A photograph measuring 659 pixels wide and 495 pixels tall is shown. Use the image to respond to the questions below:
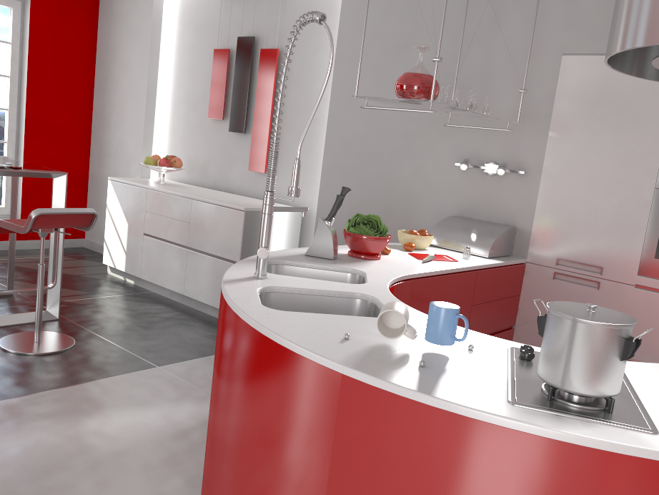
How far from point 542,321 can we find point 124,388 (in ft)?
8.26

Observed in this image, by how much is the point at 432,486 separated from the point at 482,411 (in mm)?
206

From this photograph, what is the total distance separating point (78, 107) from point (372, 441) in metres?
6.07

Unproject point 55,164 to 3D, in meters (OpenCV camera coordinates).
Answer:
(-2.78, -0.84, 6.47)

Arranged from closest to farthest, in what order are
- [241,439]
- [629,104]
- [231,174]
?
[241,439]
[629,104]
[231,174]

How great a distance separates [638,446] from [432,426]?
0.40 metres

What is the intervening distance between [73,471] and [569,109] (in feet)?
9.85

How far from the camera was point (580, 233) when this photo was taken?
345cm

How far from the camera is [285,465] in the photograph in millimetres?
1610

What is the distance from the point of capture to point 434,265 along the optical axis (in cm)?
303

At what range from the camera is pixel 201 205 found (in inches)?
190

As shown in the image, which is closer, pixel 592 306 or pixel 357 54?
pixel 592 306

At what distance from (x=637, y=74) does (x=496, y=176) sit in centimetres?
211

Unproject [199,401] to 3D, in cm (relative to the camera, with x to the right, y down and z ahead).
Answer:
(-68, 80, 328)

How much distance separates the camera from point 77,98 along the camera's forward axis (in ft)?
21.4

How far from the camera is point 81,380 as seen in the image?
337 centimetres

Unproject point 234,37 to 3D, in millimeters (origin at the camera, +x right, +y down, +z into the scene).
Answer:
(-820, -1817, 5514)

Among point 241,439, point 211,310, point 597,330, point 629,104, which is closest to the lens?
point 597,330

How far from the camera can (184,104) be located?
6.00 metres

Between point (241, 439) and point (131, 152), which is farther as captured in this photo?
point (131, 152)

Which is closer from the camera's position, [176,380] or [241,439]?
[241,439]

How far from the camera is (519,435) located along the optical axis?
126 centimetres

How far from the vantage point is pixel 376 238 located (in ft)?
9.54
